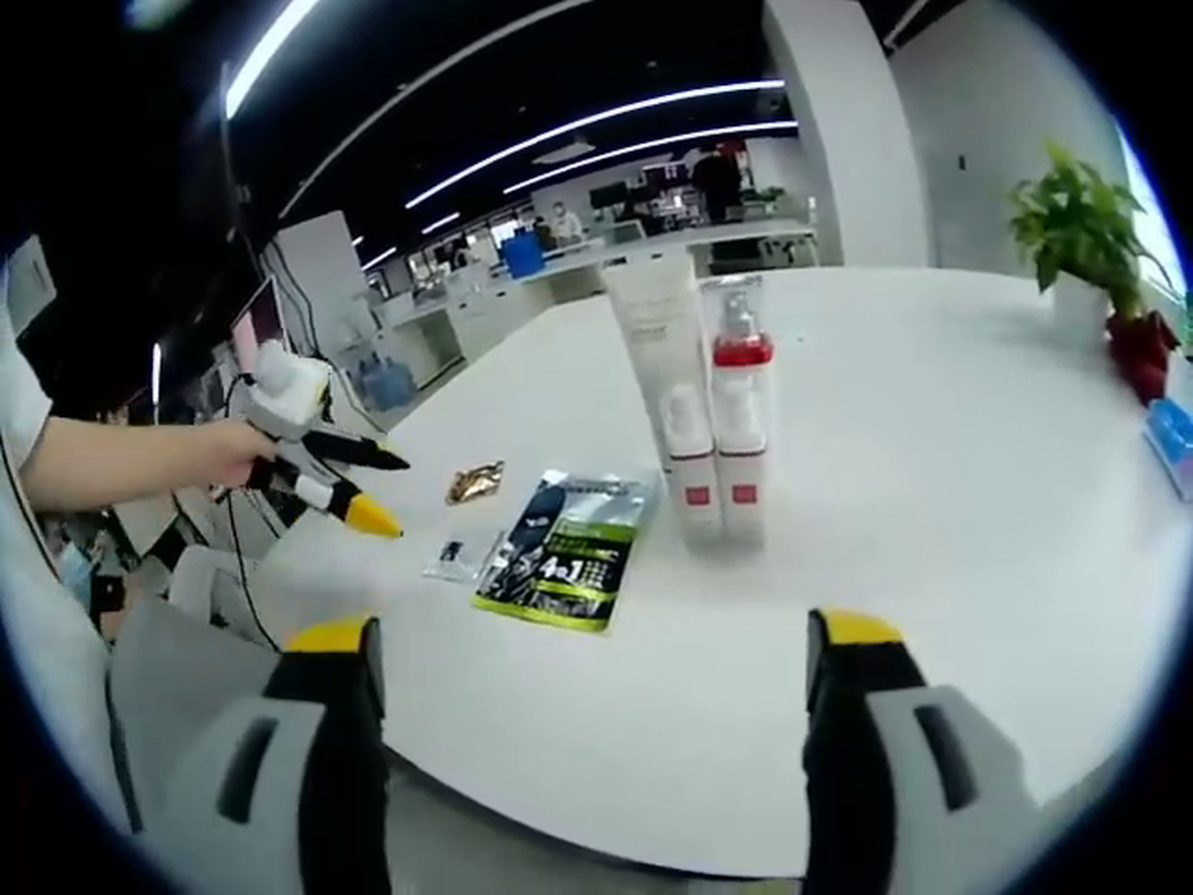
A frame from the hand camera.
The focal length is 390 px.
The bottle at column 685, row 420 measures 2.6cm across.
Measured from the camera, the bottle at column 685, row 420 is 21.2cm away.
